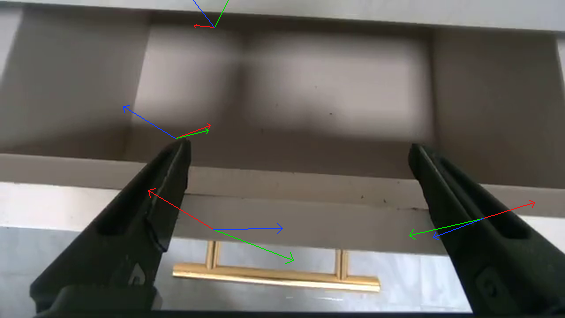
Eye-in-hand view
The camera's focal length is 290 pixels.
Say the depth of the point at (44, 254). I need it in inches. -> 23.7
